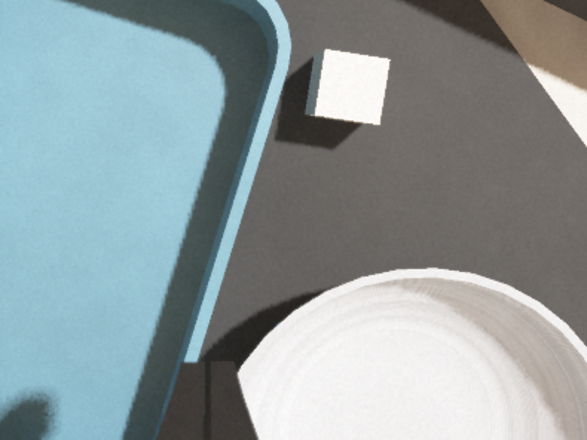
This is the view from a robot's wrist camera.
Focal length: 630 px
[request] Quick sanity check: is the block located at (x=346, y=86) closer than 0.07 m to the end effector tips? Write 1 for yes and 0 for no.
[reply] 0
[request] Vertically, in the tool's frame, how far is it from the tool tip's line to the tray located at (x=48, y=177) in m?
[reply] 0.030 m up
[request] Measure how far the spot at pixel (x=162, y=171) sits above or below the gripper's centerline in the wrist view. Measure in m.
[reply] 0.032 m up
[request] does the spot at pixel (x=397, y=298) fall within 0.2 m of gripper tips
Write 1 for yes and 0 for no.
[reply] 1
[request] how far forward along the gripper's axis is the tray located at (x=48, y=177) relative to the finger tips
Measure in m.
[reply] 0.113 m
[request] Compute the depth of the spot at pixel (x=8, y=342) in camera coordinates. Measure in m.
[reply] 0.242 m
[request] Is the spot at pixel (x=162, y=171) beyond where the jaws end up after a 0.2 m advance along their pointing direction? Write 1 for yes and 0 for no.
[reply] 0
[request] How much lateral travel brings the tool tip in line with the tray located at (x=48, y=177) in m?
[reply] 0.060 m to the left
